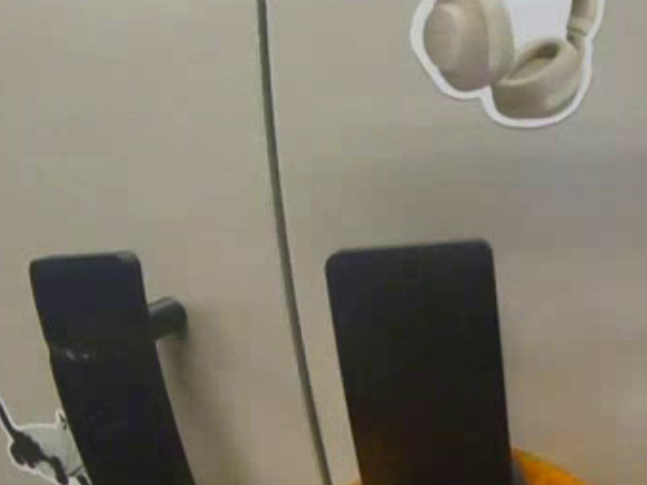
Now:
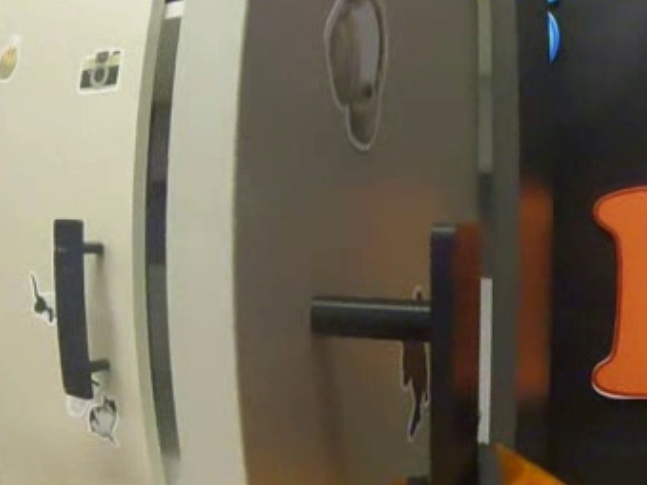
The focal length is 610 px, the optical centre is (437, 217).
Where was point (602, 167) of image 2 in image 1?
hidden
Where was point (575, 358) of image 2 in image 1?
hidden
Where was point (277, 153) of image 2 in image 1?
moved
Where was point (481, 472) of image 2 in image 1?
on the gripper
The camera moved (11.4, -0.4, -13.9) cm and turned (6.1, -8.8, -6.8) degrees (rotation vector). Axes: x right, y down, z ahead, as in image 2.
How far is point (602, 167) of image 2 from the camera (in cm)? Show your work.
Same point in image 1: hidden, so can't triangulate
Estimated depth: about 73.7 cm
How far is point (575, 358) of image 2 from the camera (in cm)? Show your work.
Same point in image 1: hidden, so can't triangulate
Estimated depth: about 74.7 cm
